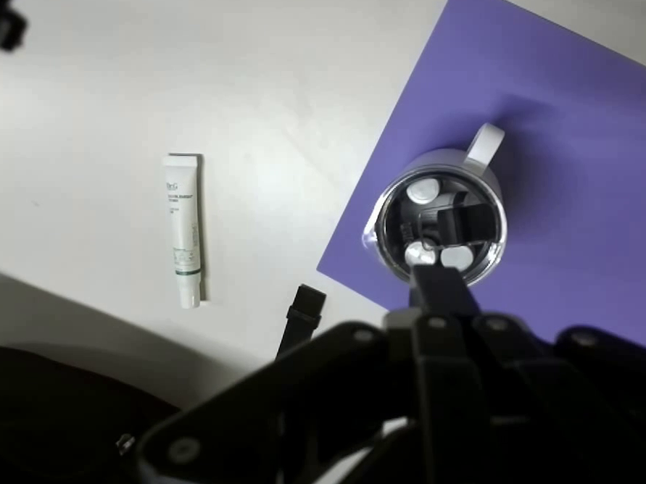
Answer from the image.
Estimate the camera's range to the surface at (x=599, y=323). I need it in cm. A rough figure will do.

about 43 centimeters

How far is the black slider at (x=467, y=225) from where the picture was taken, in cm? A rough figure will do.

about 34 centimeters

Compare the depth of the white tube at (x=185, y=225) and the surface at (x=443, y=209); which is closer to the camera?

the surface at (x=443, y=209)

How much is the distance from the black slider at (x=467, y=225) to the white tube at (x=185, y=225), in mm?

about 264 millimeters

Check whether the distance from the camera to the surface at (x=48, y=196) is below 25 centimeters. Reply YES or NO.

NO

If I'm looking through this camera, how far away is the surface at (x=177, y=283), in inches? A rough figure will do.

about 20 inches

